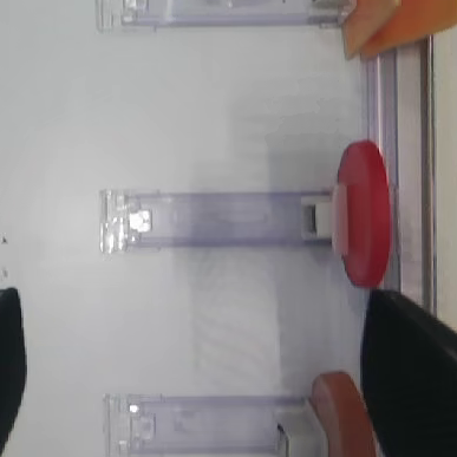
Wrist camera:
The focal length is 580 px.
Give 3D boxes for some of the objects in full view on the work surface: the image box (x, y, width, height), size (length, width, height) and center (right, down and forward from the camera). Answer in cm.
- clear plastic slider rail: [100, 190, 238, 64], [14.4, 3.8, 4.3], [-0.8, -0.5, 34.6] cm

